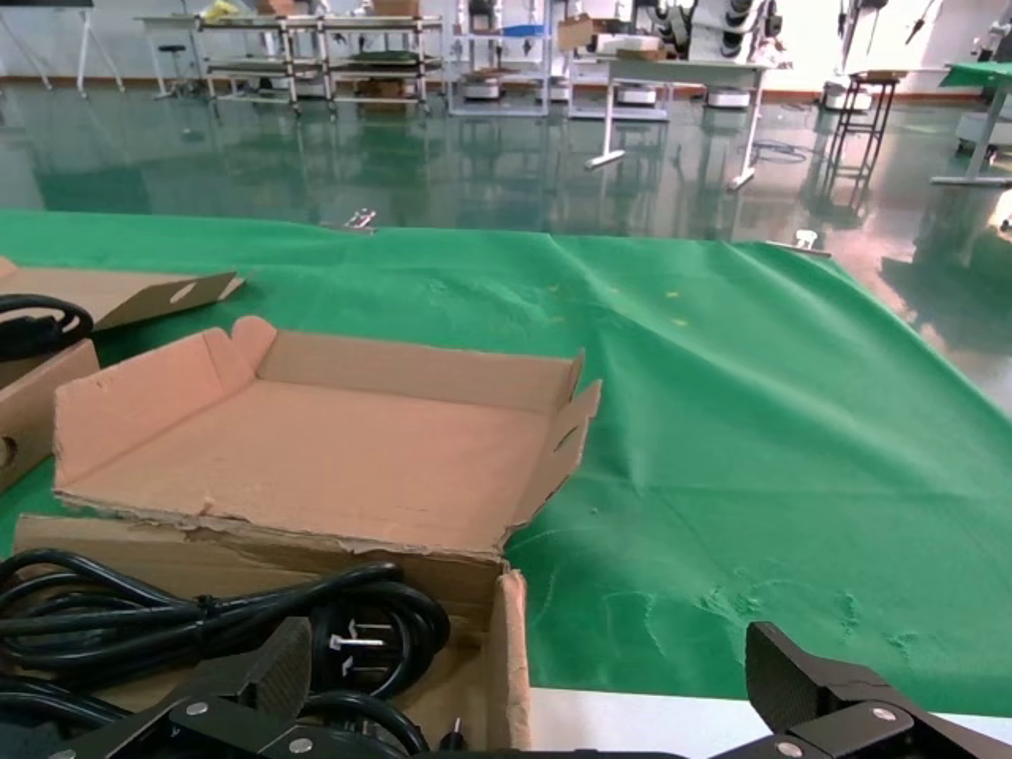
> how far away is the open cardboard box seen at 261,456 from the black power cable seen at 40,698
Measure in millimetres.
Around 143 mm.
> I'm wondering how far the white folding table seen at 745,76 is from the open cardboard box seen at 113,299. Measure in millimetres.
Around 2961 mm.
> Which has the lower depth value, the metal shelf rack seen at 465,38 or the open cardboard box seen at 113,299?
The open cardboard box.
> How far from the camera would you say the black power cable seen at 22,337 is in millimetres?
Around 383 mm.
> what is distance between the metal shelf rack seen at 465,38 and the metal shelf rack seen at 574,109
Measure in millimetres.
Around 1013 mm.
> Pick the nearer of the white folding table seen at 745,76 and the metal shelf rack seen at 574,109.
The white folding table.
